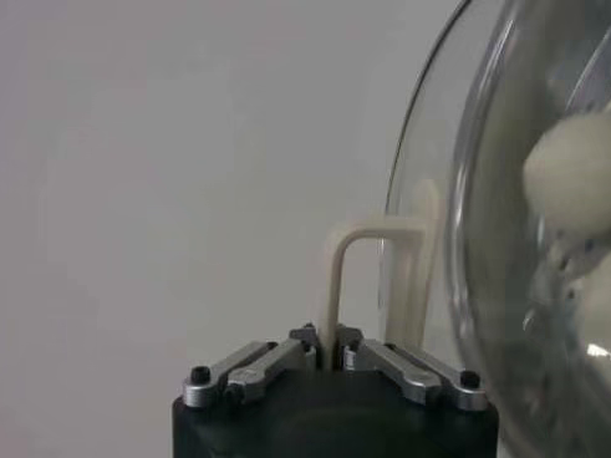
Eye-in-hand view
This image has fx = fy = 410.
I want to know how far the spot at x=229, y=217 is from the camera.
=> approximately 0.480 metres
How far apart, point to point, are the spot at x=77, y=305 and the spot at x=183, y=222?
=> approximately 0.173 metres
Any idea how far the spot at x=49, y=351 is from the spot at x=229, y=217?
=> approximately 0.293 metres
Checking: how far is the spot at x=49, y=351 from my camera right now?
=> approximately 0.516 metres
